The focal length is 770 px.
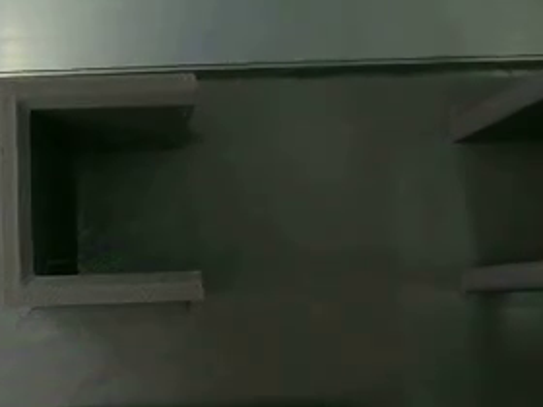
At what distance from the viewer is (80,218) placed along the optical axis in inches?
6.36

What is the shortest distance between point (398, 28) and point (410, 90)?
1.6 centimetres

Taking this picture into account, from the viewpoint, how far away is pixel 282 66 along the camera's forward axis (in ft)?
0.587

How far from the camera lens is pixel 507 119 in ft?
0.521

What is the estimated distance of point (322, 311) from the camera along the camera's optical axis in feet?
0.552

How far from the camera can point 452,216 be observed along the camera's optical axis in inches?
6.93

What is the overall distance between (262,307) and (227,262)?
12 millimetres

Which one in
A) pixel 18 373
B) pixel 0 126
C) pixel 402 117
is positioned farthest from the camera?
pixel 402 117

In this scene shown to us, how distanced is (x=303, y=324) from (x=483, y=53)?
0.250 ft

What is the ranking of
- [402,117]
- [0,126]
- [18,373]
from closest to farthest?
[0,126], [18,373], [402,117]

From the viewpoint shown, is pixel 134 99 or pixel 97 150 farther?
pixel 97 150

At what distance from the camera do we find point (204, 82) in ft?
0.559

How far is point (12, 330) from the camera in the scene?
0.156 meters

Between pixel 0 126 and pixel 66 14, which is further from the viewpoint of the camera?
pixel 66 14

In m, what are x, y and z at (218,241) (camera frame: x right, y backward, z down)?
(-0.012, -0.166, 0.008)

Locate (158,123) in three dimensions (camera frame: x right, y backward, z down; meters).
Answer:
(-0.021, -0.142, -0.015)

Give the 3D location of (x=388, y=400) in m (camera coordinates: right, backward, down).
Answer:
(0.025, -0.169, 0.043)

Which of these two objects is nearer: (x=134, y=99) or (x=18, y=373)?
(x=134, y=99)

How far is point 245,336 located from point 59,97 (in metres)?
0.067

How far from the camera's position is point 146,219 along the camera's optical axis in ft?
0.538

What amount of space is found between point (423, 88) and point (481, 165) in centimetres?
2.1

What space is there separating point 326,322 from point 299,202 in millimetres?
27

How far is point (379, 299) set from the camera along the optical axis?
171 millimetres
